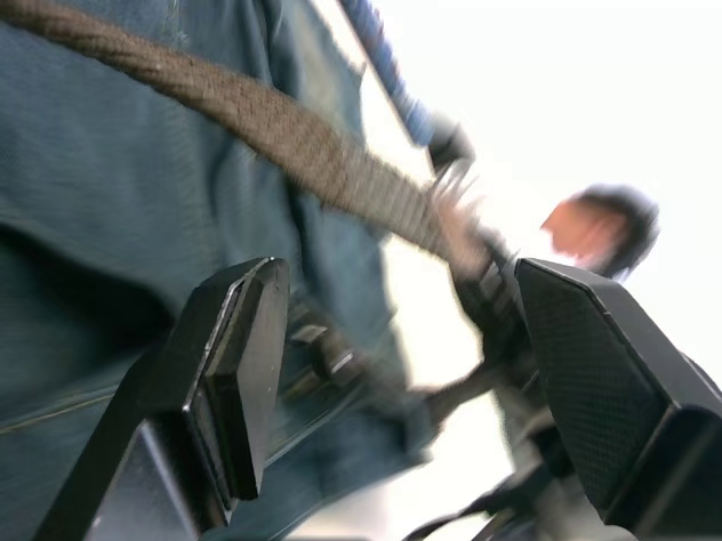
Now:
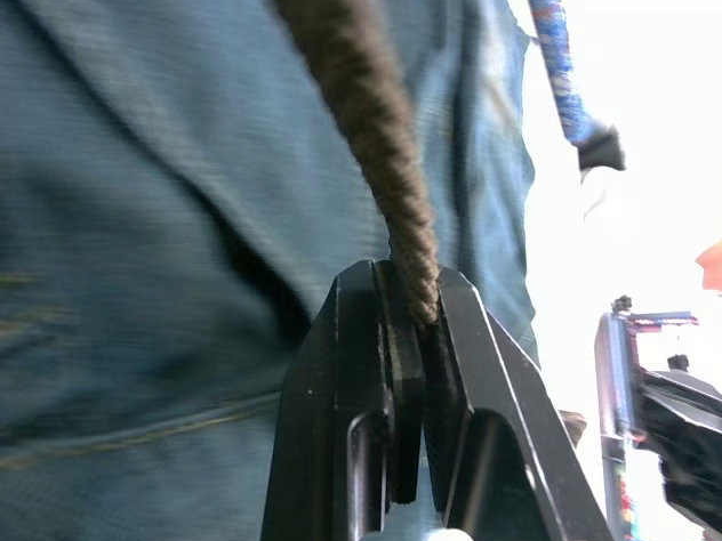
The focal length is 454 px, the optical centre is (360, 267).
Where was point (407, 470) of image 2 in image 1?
on the gripper
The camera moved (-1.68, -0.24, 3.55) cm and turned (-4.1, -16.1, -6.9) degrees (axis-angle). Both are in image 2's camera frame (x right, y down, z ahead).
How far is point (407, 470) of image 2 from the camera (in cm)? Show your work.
Match in image 1: it moves with the camera, so can't triangulate
Estimated depth ≈ 6.7 cm
